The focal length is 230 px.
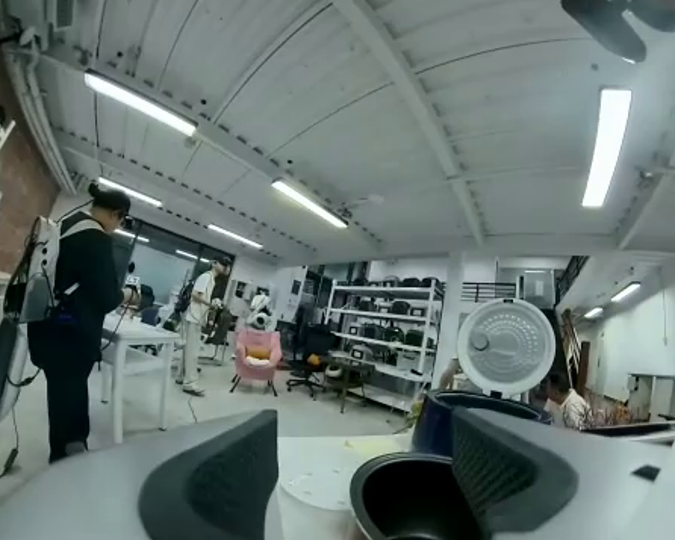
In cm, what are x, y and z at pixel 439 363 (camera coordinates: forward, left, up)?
(291.0, -146.4, -134.3)

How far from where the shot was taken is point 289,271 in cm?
518.3

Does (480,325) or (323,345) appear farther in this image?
(323,345)

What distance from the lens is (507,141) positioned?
158.6 cm

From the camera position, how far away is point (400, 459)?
0.819ft

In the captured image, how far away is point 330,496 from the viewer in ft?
0.94

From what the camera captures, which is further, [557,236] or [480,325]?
[557,236]

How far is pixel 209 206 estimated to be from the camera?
4.03 metres

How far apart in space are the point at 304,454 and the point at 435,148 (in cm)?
218.2

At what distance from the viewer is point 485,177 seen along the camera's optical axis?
210.1 cm

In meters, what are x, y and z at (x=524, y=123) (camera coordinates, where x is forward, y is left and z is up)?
(1.357, -1.439, 1.257)

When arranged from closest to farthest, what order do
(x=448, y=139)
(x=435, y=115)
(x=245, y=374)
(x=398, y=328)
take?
1. (x=435, y=115)
2. (x=448, y=139)
3. (x=245, y=374)
4. (x=398, y=328)

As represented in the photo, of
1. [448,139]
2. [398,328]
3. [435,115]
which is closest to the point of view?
[435,115]

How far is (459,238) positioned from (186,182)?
4.55 meters

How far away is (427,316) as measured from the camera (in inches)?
110.86

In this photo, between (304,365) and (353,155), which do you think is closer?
(353,155)

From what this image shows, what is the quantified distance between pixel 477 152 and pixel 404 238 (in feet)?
7.25

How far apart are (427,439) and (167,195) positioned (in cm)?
517.4

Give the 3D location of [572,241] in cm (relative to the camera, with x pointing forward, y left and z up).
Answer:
(222.9, -320.0, 52.6)

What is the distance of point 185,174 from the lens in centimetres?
327.6

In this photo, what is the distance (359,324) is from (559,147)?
140.44 inches

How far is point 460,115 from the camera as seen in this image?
156.6 centimetres

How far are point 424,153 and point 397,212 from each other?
119.9 cm
